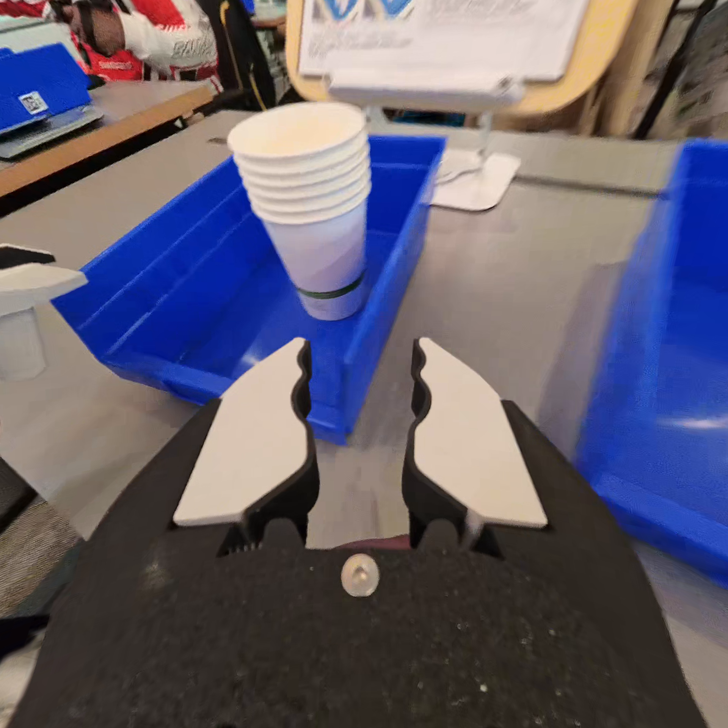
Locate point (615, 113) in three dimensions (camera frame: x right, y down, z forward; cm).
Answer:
(100.0, -99.3, 121.3)

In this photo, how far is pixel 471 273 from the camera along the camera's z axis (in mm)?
328

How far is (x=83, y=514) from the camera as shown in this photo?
0.22 metres

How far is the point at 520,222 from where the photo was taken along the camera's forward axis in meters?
0.38

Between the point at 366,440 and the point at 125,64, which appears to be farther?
the point at 125,64

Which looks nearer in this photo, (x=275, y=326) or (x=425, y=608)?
(x=425, y=608)

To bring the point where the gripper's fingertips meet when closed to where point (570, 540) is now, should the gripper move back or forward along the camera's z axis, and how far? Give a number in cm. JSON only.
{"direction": "back", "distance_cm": 8.6}

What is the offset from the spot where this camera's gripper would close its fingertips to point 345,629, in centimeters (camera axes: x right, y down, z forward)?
(-0.2, 4.7, -10.0)

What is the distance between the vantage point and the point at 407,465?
0.240ft

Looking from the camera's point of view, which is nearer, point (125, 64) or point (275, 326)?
point (275, 326)

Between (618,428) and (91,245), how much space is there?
621 millimetres

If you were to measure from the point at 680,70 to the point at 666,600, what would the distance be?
7.929ft

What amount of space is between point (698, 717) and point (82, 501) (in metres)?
0.31

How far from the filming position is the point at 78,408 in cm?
27.1

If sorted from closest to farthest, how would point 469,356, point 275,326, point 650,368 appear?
1. point 650,368
2. point 469,356
3. point 275,326

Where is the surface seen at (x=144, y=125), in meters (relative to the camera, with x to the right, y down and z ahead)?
(-0.485, -0.528, 0.675)

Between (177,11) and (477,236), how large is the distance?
3.961ft

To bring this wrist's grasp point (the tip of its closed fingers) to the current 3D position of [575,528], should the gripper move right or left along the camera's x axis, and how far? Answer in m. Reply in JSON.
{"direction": "right", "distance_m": 0.042}

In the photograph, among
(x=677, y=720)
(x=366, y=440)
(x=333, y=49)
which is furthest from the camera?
(x=333, y=49)

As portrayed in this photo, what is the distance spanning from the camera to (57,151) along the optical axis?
0.57 m

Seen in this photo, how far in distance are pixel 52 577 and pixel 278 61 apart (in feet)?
14.19

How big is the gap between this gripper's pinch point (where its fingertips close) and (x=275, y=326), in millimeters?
188

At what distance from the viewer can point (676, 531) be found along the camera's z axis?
0.14 meters

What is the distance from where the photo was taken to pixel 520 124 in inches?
55.91

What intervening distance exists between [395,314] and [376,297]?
0.12 meters

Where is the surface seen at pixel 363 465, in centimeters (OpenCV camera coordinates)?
(0.0, 7.2, 21.7)

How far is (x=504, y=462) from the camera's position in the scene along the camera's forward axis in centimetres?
7.3
